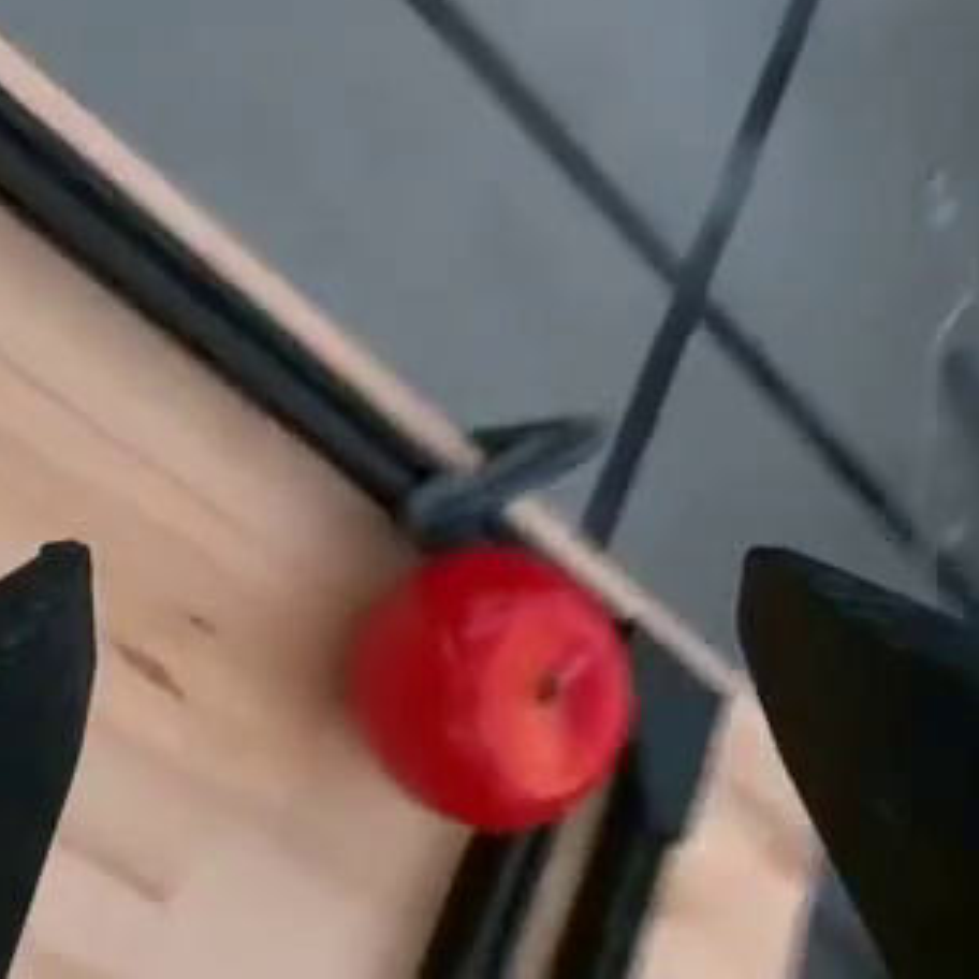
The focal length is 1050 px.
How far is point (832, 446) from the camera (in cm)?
194.9
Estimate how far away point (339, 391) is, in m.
0.339
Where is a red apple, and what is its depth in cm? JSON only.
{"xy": [491, 687], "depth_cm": 28.9}
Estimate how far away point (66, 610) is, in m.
0.092
